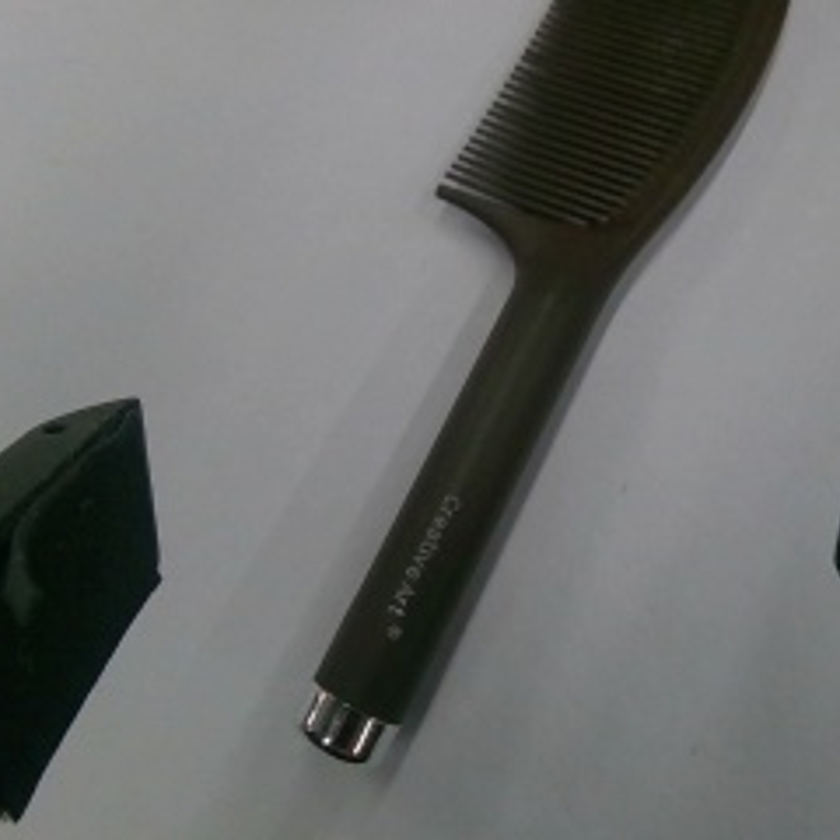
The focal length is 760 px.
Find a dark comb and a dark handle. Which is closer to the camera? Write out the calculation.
Dark comb: at (600, 138), depth ≈ 16.8 cm
Dark handle: at (376, 659), depth ≈ 14.1 cm
Depths: 14.1 < 16.8
Closer: dark handle
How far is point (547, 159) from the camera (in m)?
0.17
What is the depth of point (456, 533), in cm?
14.6
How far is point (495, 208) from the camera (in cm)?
16.8
